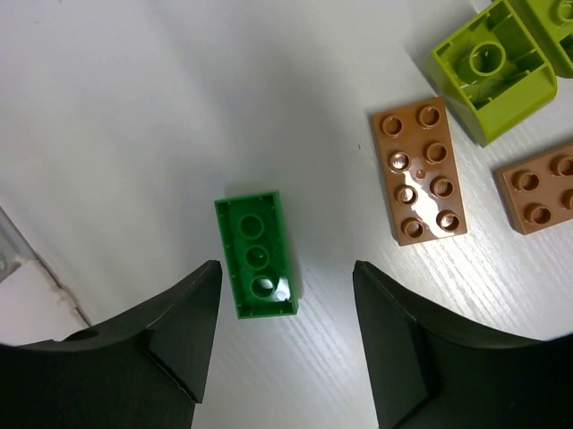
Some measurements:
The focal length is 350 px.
Which direction in the camera image, right or left, would you advise sending the gripper so it ends up farther from the brown-orange brick at pixel (420, 172)? -> left
After a quarter turn to the left, which edge would the yellow-green brick at pixel (492, 67) be closer to, the bottom or top? -> top
Which side of the upside-down dark green brick at pixel (257, 255) is the inner side, facing the yellow-green brick at pixel (492, 67), in the image, right or left? -> right
Looking from the camera, where would a wedge on the upside-down dark green brick at pixel (257, 255) stop it from drifting sideways into the brown-orange brick at pixel (420, 172), right or left? -> right
If you index the photo as a matrix with rows counted from the top, does the upside-down dark green brick at pixel (257, 255) sit in a later row than the yellow-green brick at pixel (492, 67)? -> yes
